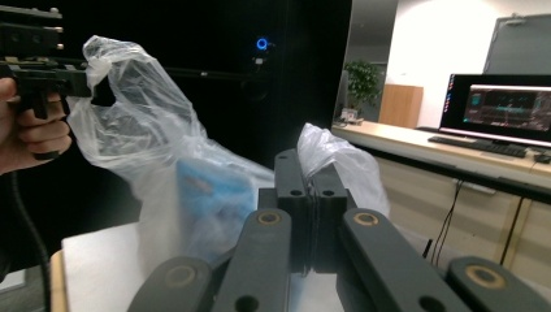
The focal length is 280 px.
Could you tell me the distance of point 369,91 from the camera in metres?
4.589

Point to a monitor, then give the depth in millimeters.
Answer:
[500,108], 1512 millimeters

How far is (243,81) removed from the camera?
174.3 centimetres

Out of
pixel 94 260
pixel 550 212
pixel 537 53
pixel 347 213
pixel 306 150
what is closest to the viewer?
pixel 347 213

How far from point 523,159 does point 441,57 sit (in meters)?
3.206

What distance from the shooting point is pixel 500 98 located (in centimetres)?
150.7

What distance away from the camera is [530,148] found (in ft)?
4.861

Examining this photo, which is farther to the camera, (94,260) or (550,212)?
(550,212)

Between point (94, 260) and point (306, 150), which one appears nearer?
point (306, 150)

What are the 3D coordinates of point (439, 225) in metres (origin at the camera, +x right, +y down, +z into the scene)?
(0.859, 0.365, 1.464)

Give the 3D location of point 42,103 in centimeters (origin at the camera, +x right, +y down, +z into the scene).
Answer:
(-23.5, -5.3, 28.3)

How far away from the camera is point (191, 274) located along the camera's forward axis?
0.054 m

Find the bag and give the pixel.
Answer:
[163,150]

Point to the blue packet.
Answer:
(212, 195)

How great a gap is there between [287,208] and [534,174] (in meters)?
1.507

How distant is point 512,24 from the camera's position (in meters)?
3.453

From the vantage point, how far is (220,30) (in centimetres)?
163.0

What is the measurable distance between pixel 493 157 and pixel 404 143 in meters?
0.398

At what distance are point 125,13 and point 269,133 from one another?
0.984 metres

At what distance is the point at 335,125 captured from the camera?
2.050m
